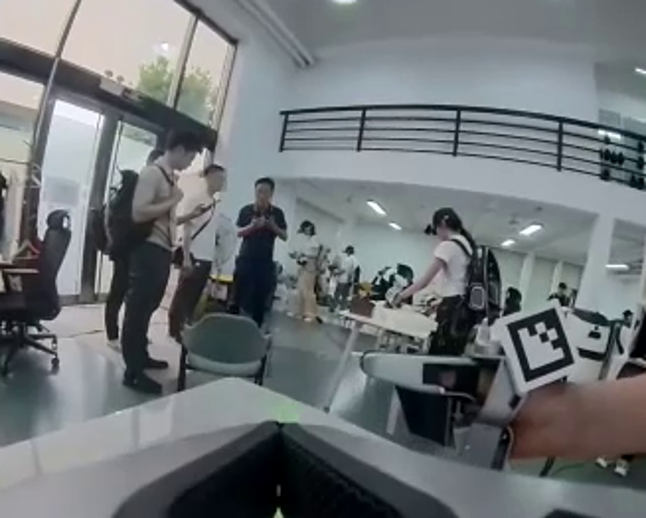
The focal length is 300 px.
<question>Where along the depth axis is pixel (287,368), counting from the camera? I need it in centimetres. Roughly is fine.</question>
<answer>294 cm</answer>
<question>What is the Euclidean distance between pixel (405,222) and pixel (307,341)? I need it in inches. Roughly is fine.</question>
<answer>146 in</answer>
